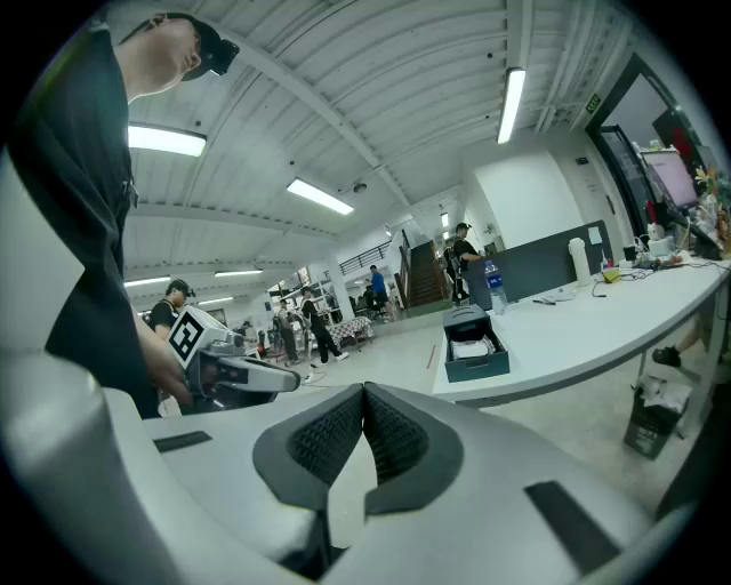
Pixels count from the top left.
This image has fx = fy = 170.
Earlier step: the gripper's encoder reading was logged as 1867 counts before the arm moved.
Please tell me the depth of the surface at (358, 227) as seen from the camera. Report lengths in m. 4.02 metres
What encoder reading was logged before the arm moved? 1867 counts
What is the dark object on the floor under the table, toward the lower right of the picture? A trash bin
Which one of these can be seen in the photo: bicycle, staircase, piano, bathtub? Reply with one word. Staircase
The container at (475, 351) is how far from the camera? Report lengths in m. 0.39 metres
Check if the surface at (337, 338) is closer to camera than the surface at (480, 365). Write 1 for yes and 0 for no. 0
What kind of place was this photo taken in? It is a large indoor workspace with a white ceiling and several people in it.
